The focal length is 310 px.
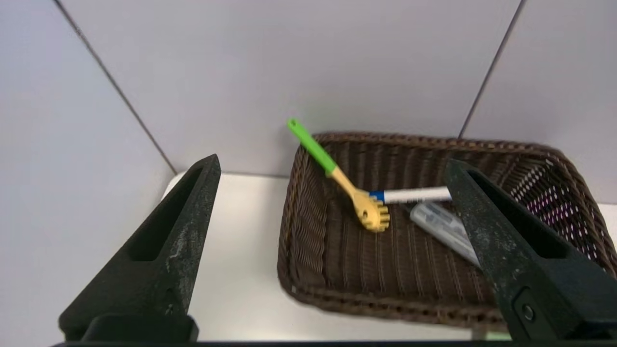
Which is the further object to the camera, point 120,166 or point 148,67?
point 120,166

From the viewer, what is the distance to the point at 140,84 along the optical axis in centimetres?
35.8

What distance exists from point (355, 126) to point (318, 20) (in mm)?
134

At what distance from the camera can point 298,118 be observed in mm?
371

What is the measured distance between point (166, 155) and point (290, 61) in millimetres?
268

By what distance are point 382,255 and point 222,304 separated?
0.658ft

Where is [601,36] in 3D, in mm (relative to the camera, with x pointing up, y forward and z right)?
(111, 246, 234)

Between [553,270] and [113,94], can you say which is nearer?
[553,270]

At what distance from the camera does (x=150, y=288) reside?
2.62 inches

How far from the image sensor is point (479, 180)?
10.6 cm

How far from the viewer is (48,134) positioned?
28.8 cm

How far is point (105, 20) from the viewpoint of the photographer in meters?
0.296

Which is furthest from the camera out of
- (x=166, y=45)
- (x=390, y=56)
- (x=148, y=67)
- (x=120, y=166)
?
(x=120, y=166)

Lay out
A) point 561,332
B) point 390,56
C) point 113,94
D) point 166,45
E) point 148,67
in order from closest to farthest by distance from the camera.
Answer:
point 561,332 < point 390,56 < point 166,45 < point 148,67 < point 113,94

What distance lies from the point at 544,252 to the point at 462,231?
316 mm

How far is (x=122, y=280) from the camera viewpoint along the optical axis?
68 millimetres

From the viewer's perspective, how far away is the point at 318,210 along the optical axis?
15.21 inches

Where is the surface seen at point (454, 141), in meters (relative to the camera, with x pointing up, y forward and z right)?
(0.039, 0.353, 0.167)

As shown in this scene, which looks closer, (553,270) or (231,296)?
(553,270)

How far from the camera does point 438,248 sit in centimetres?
38.0

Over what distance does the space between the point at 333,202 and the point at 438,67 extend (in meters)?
0.213

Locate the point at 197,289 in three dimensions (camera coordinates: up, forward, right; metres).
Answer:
(-0.141, 0.381, -0.136)

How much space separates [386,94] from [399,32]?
6.9cm
